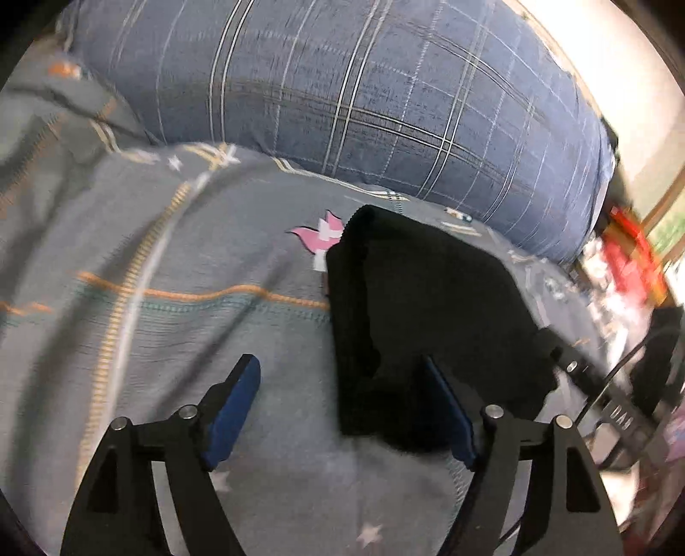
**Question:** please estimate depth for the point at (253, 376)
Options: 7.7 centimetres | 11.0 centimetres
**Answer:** 11.0 centimetres

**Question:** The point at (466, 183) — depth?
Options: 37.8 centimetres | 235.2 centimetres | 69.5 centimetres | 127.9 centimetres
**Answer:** 37.8 centimetres

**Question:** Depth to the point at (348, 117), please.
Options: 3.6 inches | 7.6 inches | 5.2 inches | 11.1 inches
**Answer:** 11.1 inches

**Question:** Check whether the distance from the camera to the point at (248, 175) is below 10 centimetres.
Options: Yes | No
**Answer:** No

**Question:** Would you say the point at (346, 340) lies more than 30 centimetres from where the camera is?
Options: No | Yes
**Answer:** No

